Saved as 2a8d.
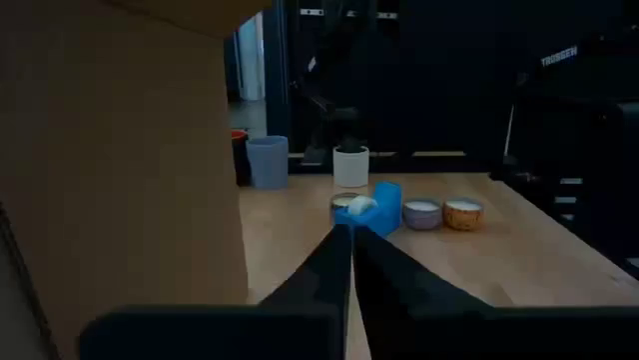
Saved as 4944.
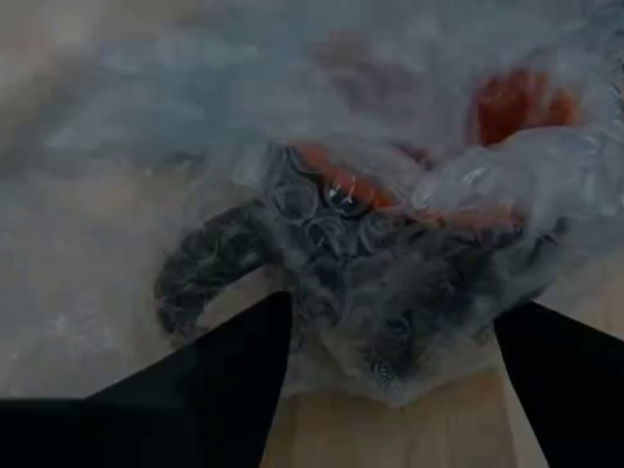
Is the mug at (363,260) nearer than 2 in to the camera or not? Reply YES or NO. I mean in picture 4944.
NO
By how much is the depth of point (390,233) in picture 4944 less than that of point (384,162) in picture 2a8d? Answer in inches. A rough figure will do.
28 in
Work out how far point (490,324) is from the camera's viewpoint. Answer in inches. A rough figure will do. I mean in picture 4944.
4 in
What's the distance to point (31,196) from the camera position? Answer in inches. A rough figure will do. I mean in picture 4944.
10 in
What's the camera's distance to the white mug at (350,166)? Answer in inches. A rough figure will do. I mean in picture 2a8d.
26 in
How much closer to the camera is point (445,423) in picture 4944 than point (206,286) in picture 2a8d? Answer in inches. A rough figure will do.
3 in
